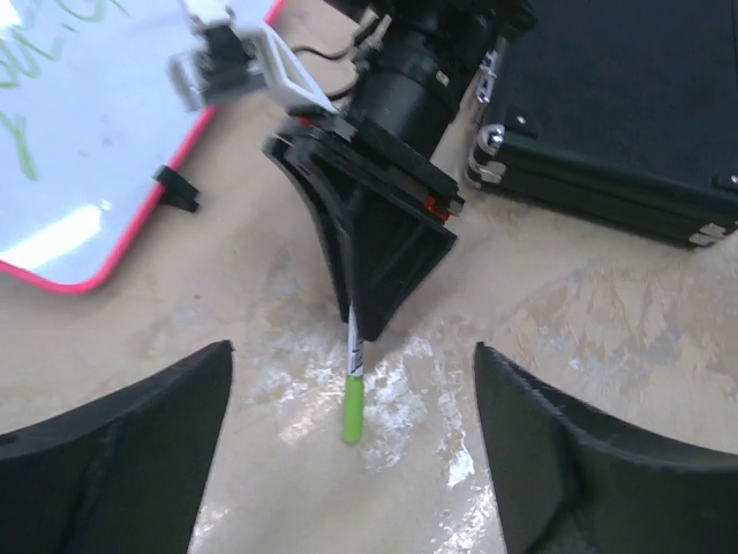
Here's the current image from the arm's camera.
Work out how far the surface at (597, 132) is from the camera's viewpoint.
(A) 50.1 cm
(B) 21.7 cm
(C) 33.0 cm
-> (C) 33.0 cm
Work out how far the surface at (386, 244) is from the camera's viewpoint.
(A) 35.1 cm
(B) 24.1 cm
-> (B) 24.1 cm
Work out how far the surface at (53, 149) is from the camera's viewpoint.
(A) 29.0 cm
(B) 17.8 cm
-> (A) 29.0 cm
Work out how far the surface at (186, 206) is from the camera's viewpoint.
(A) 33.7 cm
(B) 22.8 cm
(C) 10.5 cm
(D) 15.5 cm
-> (A) 33.7 cm
